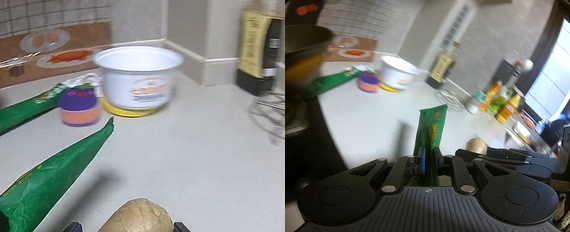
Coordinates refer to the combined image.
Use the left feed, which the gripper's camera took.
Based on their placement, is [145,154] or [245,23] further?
[245,23]

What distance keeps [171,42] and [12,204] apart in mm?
646

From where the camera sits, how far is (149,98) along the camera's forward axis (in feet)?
1.456

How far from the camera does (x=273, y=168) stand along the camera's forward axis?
35.7cm

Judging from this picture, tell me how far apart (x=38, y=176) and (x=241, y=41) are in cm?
57.6

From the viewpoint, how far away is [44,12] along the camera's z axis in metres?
0.590

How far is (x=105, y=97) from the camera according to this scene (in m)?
0.477

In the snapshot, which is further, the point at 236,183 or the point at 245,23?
the point at 245,23

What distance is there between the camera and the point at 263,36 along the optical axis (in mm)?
508

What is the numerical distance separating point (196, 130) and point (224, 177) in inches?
4.54

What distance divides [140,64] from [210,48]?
6.76 inches

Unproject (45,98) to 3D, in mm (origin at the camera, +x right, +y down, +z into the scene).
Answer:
(-177, -37, 483)

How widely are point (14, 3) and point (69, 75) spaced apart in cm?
22.8

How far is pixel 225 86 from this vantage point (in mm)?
607

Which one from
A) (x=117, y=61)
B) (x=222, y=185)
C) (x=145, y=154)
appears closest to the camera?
(x=222, y=185)

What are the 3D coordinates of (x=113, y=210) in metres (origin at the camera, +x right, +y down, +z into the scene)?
(-0.032, 0.104, 0.289)

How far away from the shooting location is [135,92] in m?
0.432

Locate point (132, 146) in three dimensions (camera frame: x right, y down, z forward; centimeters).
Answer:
(-1.4, 4.4, 39.8)

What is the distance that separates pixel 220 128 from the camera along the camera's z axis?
44.6 cm

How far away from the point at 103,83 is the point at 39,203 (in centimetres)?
33.6

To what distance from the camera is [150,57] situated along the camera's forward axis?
1.695 feet

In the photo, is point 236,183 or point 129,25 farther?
point 129,25

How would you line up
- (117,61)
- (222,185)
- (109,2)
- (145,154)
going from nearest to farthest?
(222,185) → (145,154) → (117,61) → (109,2)
